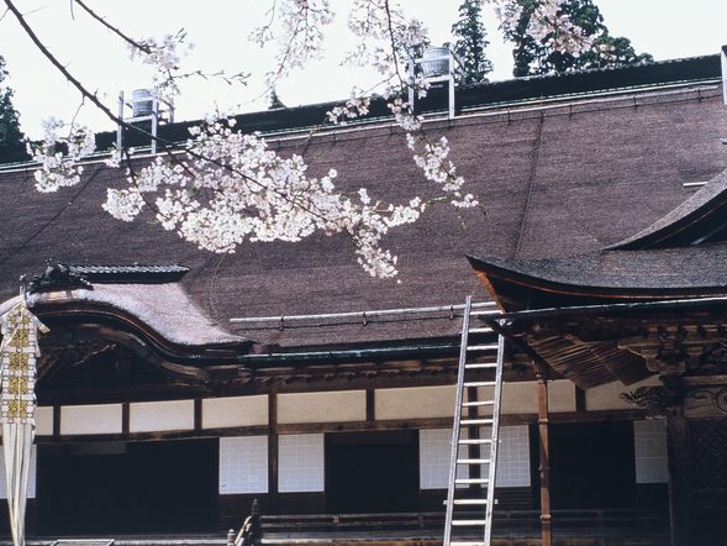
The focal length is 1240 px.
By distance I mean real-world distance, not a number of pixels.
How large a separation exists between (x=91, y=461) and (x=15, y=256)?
18.0 ft

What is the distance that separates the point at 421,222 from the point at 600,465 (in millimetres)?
5948

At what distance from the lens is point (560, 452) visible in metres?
18.1

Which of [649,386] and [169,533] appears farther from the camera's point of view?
[169,533]

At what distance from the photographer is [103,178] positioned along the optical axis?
26.3 metres

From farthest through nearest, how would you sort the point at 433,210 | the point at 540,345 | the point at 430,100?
the point at 430,100 → the point at 433,210 → the point at 540,345

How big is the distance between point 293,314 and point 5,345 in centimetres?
649

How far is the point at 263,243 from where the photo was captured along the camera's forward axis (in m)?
22.6

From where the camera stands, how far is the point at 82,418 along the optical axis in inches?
801

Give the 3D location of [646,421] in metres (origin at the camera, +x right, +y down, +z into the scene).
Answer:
(4.01, 2.12, 17.67)

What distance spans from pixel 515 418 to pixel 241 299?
5.28 metres

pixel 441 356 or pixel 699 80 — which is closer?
pixel 441 356

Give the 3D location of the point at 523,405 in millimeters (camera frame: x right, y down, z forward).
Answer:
(2349, 1951, 18182)

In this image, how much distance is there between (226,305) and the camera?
20662 millimetres

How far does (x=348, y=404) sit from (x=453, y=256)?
324 cm

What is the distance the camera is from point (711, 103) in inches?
940

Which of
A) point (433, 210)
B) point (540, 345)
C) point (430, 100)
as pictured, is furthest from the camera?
point (430, 100)

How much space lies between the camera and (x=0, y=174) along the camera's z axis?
28.4 metres

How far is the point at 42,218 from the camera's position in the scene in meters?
25.7

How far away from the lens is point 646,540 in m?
16.8

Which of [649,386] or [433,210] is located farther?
[433,210]

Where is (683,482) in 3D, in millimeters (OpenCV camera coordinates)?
(3918, 2572, 15233)

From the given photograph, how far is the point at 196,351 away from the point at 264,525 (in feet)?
9.69
